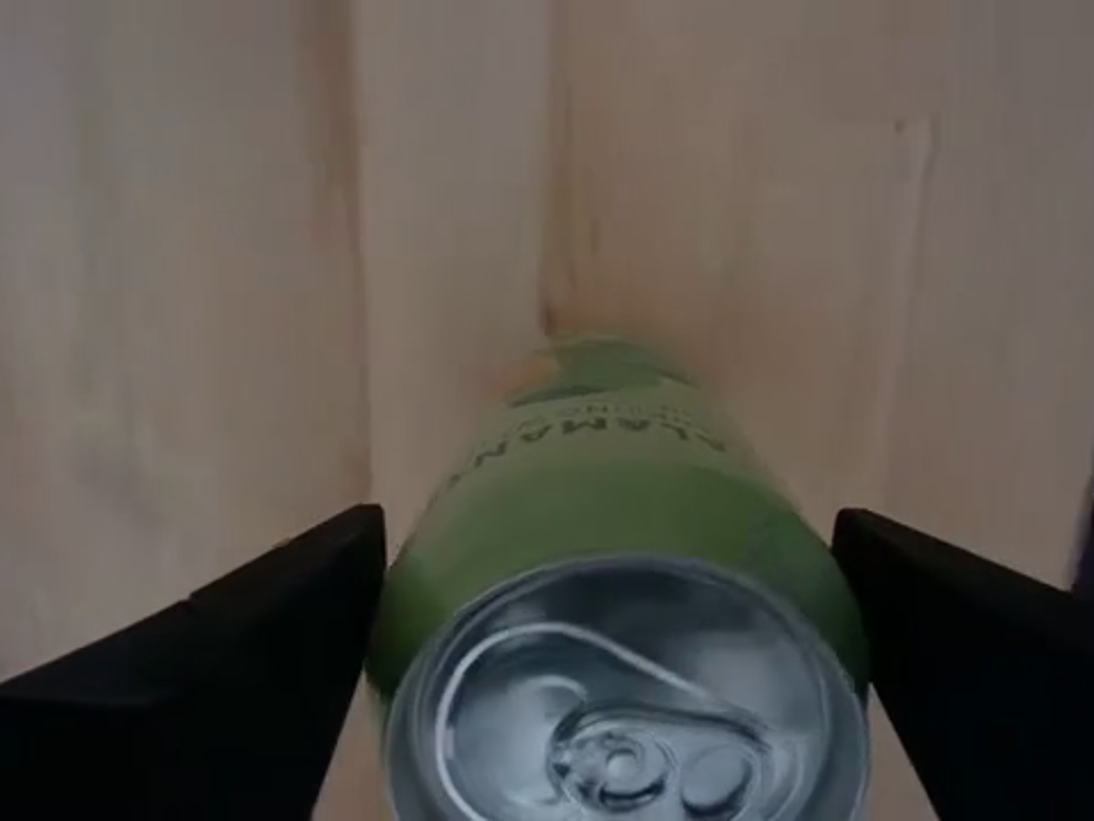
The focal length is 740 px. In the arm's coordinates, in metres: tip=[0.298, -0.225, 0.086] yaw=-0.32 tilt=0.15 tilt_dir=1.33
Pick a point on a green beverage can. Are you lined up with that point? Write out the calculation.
Green beverage can: at (618, 660)
Spot straight below the gripper: (617, 545)
Gap right in the image ≈ -0.002 m
Gap up in the image ≈ -0.002 m
Image right, in the arm's axes = (cos(yaw), sin(yaw)) = (cos(-0.32), sin(-0.32)) = (0.949, -0.315)
Image up, in the arm's axes = (-sin(yaw), cos(yaw)) = (0.315, 0.949)
Move = gap right × image right + gap up × image up = -0.002 × (0.949, -0.315) + (-0.002) × (0.315, 0.949) = (-0.003, -0.001) m
Target = tip + move = (0.298, -0.225) + (-0.003, -0.001) = (0.295, -0.226) m
Length of the move = √((-0.003)² + (-0.001)²) = 0.003 m
Lined up (within 0.02 m)? 0.003 < 0.02, so yes
